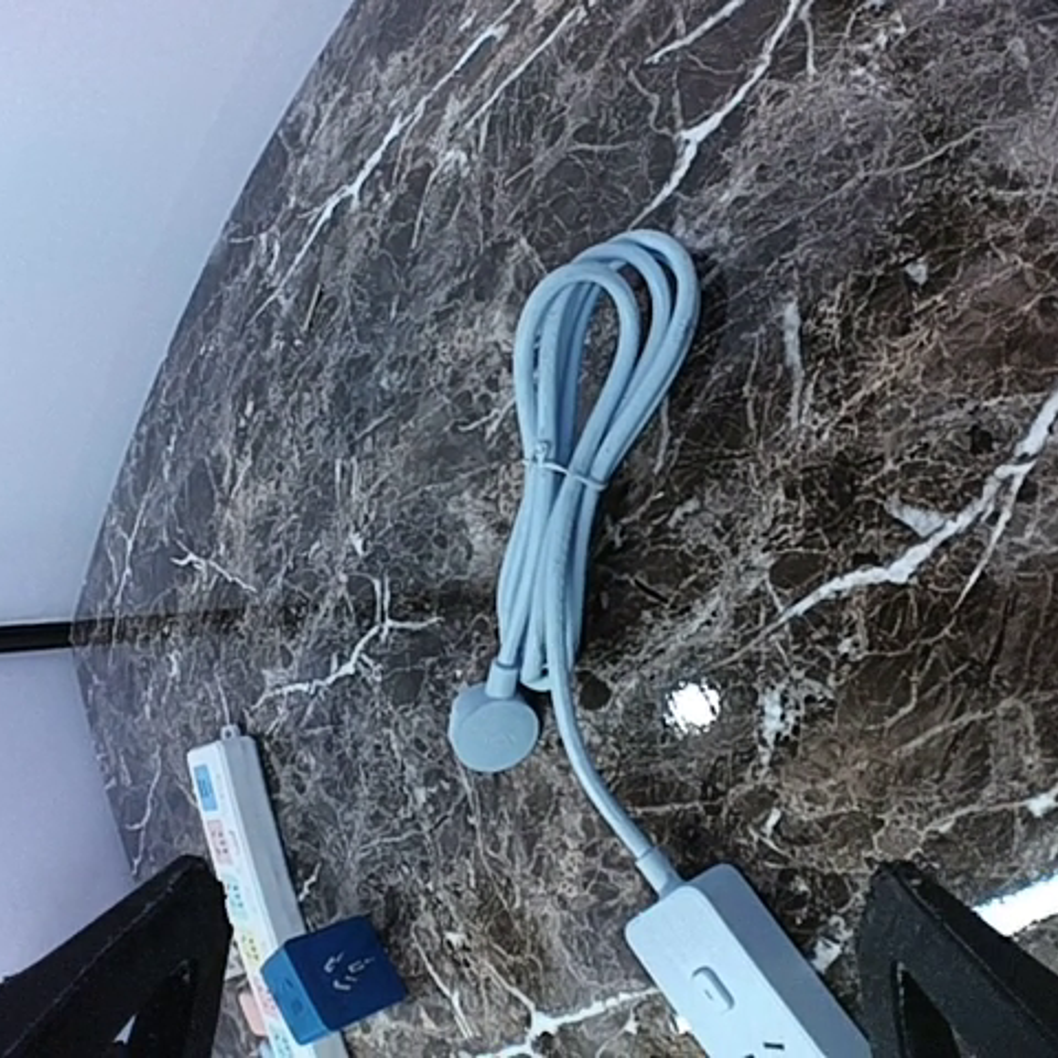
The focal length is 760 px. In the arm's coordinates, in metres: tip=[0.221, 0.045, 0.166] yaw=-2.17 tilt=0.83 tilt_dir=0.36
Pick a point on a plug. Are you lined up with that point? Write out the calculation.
Plug: at (752, 1001)
Going straight down, the gripper lands at: (893, 693)
Error right in the image ≈ -0.027 m
Error up in the image ≈ -0.107 m
Image right, in the arm's axes = (cos(yaw), sin(yaw)) = (cos(-2.17), sin(-2.17)) = (-0.564, -0.826)
Image up, in the arm's axes = (-sin(yaw), cos(yaw)) = (0.826, -0.564)
Move = error right × image right + error up × image up = -0.027 × (-0.564, -0.826) + (-0.107) × (0.826, -0.564) = (-0.073, 0.083) m
New position = tip + move = (0.221, 0.045) + (-0.073, 0.083) = (0.148, 0.128) m
Length of the move = √((-0.073)² + 0.083²) = 0.111 m
Lined up (within 0.02 m)? 0.111 ≥ 0.02, so no
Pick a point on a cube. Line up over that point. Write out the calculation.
Cube: at (331, 979)
Going straight down, the gripper lands at: (893, 693)
Error right in the image ≈ -0.273 m
Error up in the image ≈ -0.207 m
Image right, in the arm's axes = (cos(yaw), sin(yaw)) = (cos(-2.17), sin(-2.17)) = (-0.564, -0.826)
Image up, in the arm's axes = (-sin(yaw), cos(yaw)) = (0.826, -0.564)
Move = error right × image right + error up × image up = -0.273 × (-0.564, -0.826) + (-0.207) × (0.826, -0.564) = (-0.017, 0.342) m
New position = tip + move = (0.221, 0.045) + (-0.017, 0.342) = (0.204, 0.387) m
Length of the move = √((-0.017)² + 0.342²) = 0.342 m
Lined up to begin with (within 0.02 m)? 0.342 ≥ 0.02, so no
